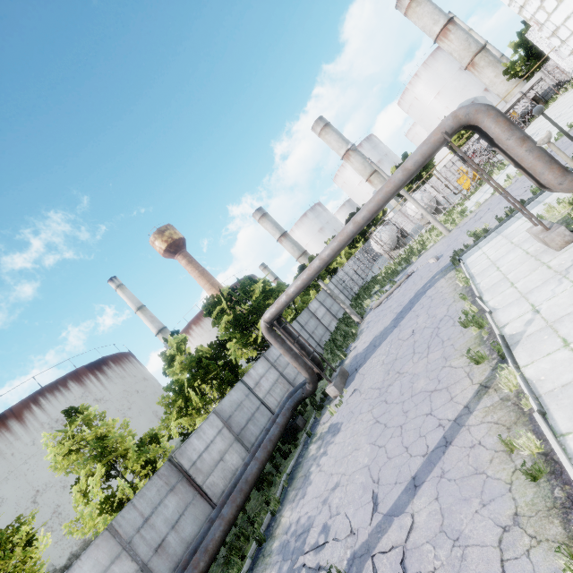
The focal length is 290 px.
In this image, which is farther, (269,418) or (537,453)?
(269,418)

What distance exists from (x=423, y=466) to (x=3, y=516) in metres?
79.6

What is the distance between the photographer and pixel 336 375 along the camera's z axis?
47.7 ft

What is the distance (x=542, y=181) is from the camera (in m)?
8.66

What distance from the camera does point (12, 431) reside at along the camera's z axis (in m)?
56.1

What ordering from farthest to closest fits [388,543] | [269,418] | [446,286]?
[269,418] → [446,286] → [388,543]

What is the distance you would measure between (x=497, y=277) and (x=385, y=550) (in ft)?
31.3

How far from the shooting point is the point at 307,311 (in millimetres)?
27094

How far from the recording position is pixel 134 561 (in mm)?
9898

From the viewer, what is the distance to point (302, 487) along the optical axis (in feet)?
32.1

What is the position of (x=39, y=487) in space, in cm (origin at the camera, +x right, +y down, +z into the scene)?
(-4660, 3797, 5412)

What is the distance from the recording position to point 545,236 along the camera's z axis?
8812 mm

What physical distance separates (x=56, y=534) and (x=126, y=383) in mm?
29572

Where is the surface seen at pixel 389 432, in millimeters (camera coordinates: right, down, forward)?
(2988, 4267, 8352)

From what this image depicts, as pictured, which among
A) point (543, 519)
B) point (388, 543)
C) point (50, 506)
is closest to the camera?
point (543, 519)

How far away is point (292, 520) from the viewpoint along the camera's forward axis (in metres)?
8.72

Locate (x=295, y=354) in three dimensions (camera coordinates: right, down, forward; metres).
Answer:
(0.47, 3.44, 14.38)

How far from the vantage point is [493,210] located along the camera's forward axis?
1791cm

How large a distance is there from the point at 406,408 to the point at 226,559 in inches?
311

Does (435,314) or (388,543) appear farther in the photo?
(435,314)

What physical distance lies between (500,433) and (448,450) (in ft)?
3.77

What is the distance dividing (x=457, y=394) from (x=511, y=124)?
789 cm

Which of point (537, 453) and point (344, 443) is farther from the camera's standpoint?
point (344, 443)
